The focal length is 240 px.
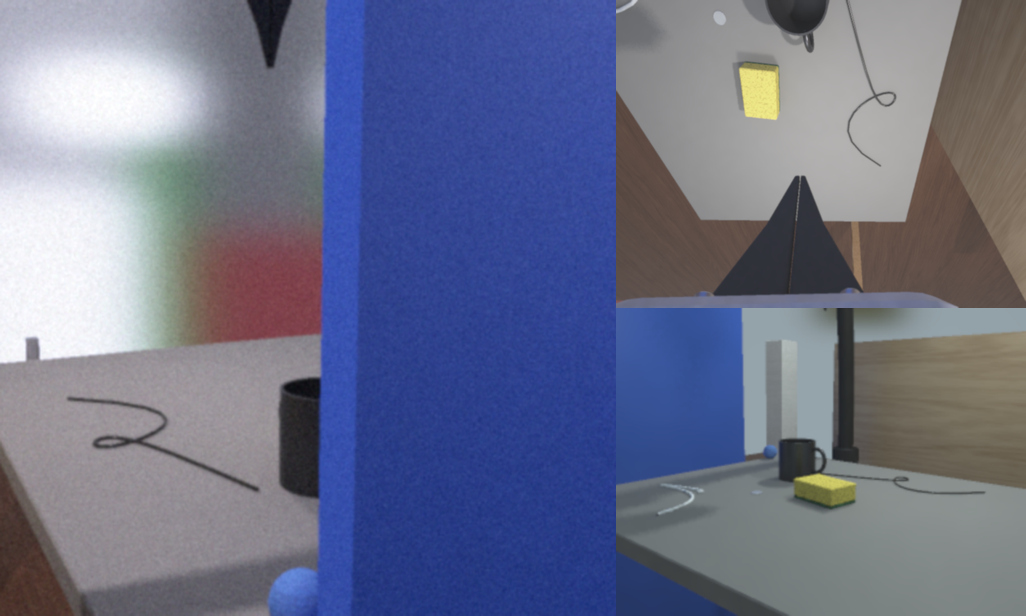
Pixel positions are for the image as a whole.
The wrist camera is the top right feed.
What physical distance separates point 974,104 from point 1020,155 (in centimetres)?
27.4

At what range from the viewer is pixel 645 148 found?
1.932 meters

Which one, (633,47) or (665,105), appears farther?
(665,105)

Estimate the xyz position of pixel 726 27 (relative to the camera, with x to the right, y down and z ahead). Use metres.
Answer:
(-0.176, -0.236, 0.445)

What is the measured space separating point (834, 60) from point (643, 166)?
226.2 centimetres

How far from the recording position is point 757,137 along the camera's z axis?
604mm

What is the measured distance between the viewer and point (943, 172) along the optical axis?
1.903 m

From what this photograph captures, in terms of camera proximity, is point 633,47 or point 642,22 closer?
point 642,22

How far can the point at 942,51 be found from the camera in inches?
17.67

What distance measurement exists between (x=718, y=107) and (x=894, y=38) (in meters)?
0.405

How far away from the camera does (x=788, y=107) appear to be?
54.3cm

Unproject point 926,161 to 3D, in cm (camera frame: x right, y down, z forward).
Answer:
(81.1, 5.7, 183.9)

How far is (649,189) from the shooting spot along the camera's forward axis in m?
2.270

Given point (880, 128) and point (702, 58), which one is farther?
point (880, 128)

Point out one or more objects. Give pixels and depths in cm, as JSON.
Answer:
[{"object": "sponge", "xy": [760, 90], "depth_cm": 47.9}, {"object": "mug", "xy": [798, 17], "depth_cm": 42.4}, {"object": "coin", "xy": [719, 17], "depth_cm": 43.4}]

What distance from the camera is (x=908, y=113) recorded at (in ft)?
1.755

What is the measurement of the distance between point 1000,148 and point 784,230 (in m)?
0.798

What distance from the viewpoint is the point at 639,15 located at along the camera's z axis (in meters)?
0.441
